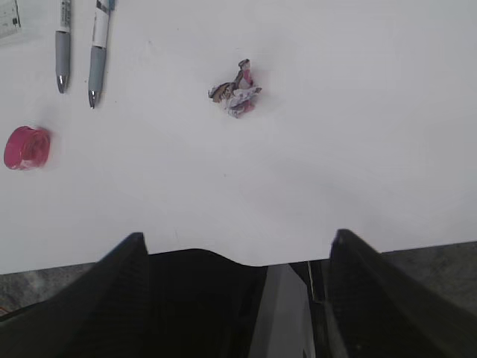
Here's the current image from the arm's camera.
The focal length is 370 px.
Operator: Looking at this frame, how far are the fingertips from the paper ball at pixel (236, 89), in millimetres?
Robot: Estimated at 174 millimetres.
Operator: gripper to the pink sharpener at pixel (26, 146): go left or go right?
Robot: Hmm, left.
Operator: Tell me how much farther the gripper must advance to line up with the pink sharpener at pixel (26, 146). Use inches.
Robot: 8.5 inches or so.
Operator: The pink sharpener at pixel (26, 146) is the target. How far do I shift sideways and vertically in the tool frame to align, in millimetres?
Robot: You'd move 187 millimetres left and 50 millimetres down.
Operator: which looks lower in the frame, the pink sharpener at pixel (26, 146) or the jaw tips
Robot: The jaw tips are lower in the frame.
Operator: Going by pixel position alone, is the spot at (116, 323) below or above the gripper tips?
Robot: The spot at (116, 323) appears below the gripper tips in the photo.
